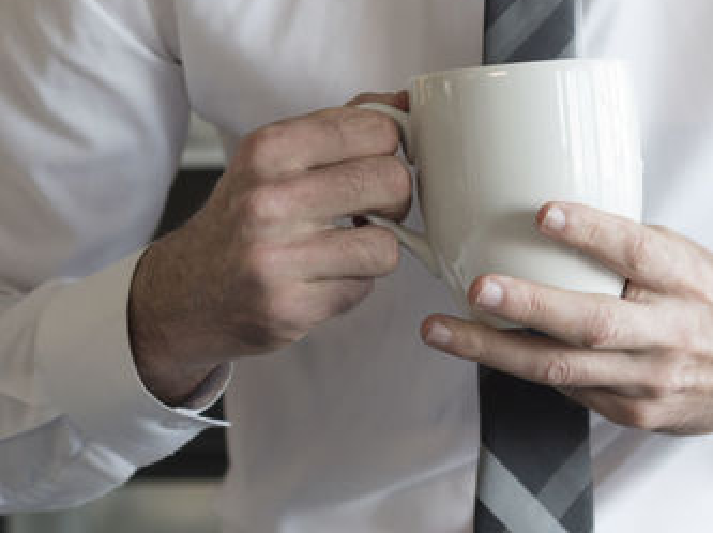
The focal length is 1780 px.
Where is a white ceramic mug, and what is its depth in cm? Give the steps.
Position in the image: (517, 168)
Edges: (410, 249), (628, 82)
Size in the image = sqrt((628 - 410)^2 + (249 - 82)^2) = 275 px
True size: about 12.3 cm
Distance from the camera = focal length * true size / size in the image = 1780 * 12.3 / 275 = 79.6 cm
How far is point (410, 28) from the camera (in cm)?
105.7
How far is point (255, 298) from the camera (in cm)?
85.9
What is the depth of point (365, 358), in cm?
111.0
